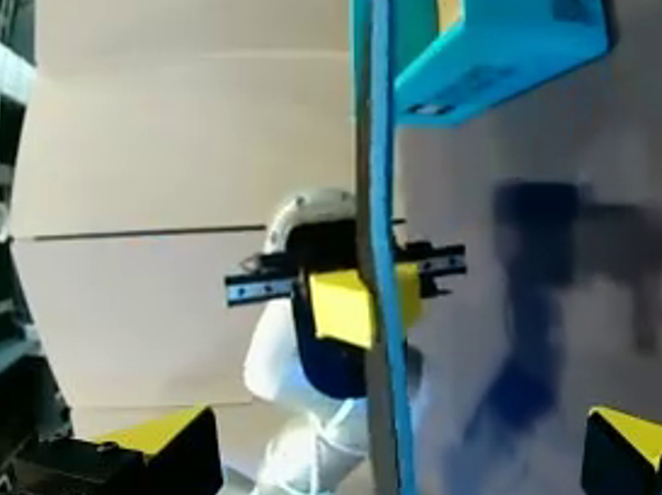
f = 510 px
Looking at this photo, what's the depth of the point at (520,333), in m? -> That's 0.554 m.
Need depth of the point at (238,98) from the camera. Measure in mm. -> It's about 1726 mm away.
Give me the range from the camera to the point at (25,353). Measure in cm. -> The depth is 590.3 cm.
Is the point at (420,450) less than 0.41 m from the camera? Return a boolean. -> False
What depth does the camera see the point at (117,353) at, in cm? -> 176.8 cm.
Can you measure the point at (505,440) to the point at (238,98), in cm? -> Looks like 147.2 cm.
